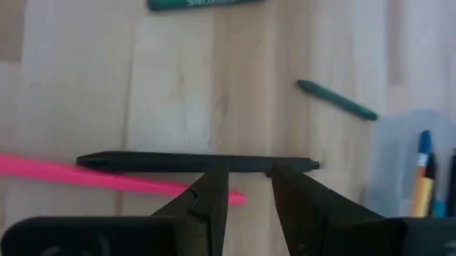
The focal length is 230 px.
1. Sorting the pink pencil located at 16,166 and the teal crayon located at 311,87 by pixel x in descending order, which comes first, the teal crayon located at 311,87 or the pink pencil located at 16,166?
the teal crayon
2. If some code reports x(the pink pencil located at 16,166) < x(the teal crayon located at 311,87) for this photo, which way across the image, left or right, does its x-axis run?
right
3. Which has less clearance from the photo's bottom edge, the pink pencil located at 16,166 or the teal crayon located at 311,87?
the pink pencil
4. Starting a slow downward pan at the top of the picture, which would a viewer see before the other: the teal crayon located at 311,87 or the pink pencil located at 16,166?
the teal crayon
